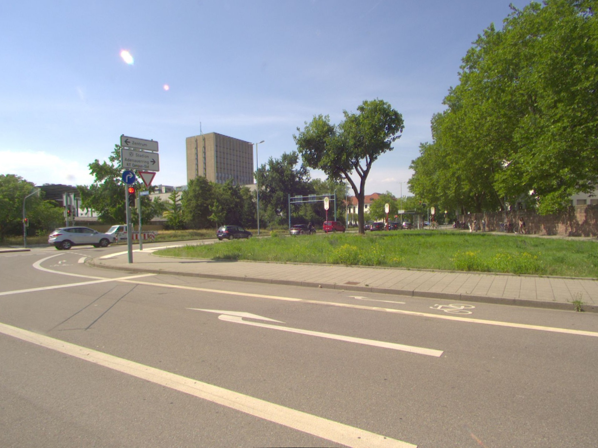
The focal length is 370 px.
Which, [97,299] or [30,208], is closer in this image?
[97,299]

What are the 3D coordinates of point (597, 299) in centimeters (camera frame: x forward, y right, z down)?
(718, 584, 143)

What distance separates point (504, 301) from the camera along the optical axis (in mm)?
7413

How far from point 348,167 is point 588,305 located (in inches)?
916

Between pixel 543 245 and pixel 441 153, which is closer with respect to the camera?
pixel 543 245

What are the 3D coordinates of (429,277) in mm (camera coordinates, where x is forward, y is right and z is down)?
(10027, 3574, 1423)

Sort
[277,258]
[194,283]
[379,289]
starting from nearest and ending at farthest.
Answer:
[379,289], [194,283], [277,258]

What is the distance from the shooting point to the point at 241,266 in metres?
13.4

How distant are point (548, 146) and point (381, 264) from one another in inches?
739

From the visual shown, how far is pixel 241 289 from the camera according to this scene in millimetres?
9631

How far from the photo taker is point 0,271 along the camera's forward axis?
1390 centimetres

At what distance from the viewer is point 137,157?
15.8 m

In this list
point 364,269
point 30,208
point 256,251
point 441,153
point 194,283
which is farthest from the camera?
point 30,208

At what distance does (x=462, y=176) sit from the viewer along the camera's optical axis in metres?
38.0

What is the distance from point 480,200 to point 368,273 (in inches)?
2055

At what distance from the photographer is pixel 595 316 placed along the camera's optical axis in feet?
21.2

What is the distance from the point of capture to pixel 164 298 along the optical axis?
8.24 meters

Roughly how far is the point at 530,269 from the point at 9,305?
12.4m

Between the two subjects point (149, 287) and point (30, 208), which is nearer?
point (149, 287)

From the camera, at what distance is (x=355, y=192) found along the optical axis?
30.2m

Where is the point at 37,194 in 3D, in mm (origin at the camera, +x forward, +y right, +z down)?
(44388, -31697, -3398)

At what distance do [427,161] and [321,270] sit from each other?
1723 inches

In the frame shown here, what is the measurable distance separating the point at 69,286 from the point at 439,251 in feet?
44.3
